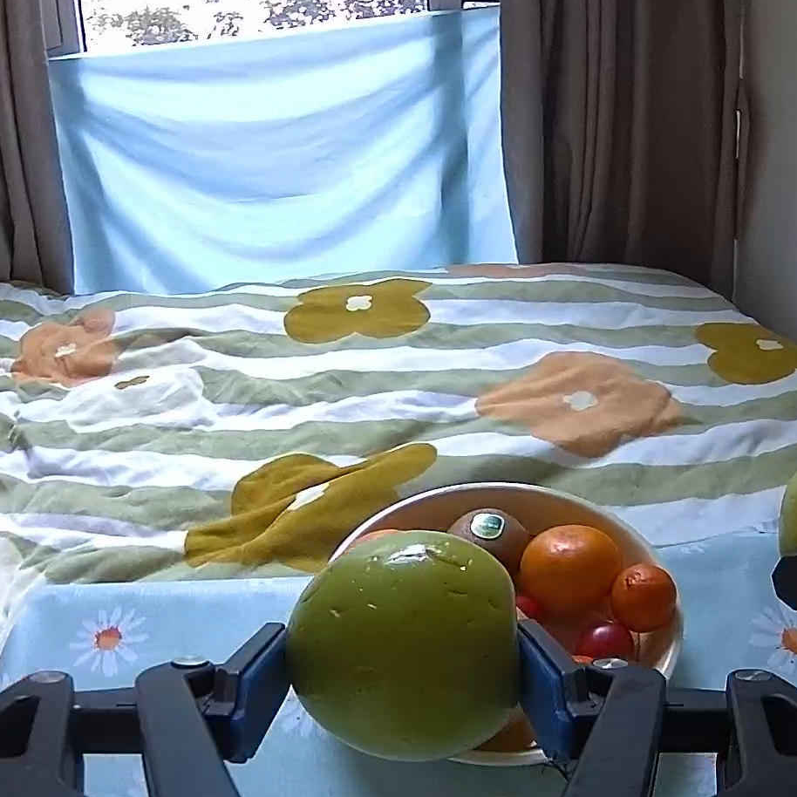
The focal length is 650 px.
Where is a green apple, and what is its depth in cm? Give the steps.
Position in the image: (404, 634)
Edge pixels: (287, 646), (516, 646)
Size in pixels = 516 - 287 = 229 px
Physical size ≈ 4.7 cm
Depth = focal length * physical size / size in pixels = 650 * 4.7 / 229 = 13.3 cm
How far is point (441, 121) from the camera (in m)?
1.385
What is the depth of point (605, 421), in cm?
84.1
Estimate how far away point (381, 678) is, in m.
0.123
